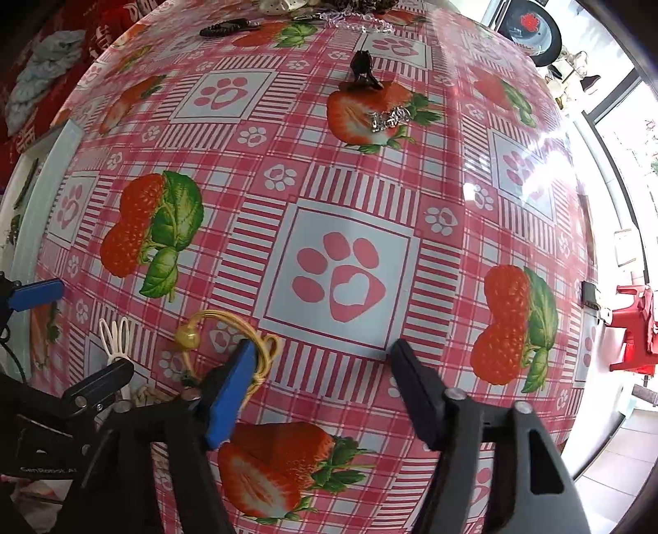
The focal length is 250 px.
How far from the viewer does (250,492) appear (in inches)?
4.25

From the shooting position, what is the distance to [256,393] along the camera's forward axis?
0.120 metres

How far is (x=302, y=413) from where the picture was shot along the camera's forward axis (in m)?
0.118

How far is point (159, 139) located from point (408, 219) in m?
0.192

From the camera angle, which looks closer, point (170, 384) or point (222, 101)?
point (170, 384)

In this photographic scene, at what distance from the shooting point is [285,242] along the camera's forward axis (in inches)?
5.21

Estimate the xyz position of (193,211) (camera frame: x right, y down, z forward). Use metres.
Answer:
(-0.078, -0.042, 0.135)

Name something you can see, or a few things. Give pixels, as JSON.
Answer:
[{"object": "chain", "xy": [389, 119]}, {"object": "yellow cord bracelet", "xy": [243, 325]}]

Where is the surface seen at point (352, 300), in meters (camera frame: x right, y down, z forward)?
(0.015, 0.010, 0.127)

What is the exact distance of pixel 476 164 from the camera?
0.465 feet

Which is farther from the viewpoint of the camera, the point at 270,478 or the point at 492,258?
the point at 492,258

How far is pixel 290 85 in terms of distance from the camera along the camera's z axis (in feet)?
0.501

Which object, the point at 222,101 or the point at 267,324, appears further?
the point at 222,101

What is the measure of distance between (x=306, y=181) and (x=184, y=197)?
0.257 ft

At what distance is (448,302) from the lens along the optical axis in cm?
12.7

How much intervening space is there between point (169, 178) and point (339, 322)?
5.72 inches

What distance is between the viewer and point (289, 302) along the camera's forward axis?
12.7 centimetres
